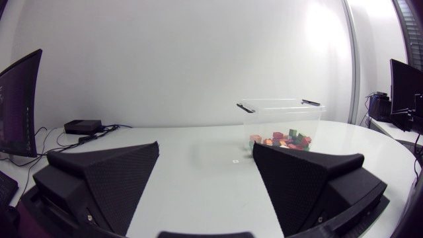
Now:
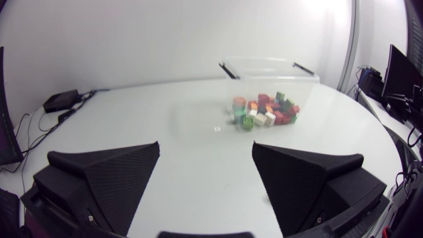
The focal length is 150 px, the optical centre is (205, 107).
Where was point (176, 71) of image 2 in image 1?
[197, 115]
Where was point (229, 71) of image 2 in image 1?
[245, 108]
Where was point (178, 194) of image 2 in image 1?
[197, 212]
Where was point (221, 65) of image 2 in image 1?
[238, 104]
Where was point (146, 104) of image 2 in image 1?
[168, 141]
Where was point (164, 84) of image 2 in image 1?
[186, 127]
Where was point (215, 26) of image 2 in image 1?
[232, 75]
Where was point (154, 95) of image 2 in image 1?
[176, 135]
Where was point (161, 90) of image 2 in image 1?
[183, 132]
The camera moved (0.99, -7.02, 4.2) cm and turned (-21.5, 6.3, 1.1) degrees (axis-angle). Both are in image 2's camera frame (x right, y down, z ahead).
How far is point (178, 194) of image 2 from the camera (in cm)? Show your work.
Same point in image 1: (197, 212)
Lens distortion: too large to triangulate
Estimated depth ~ 26.5 cm
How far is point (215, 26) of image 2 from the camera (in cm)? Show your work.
Same point in image 1: (232, 75)
Lens distortion: too large to triangulate
Estimated depth ~ 62.9 cm
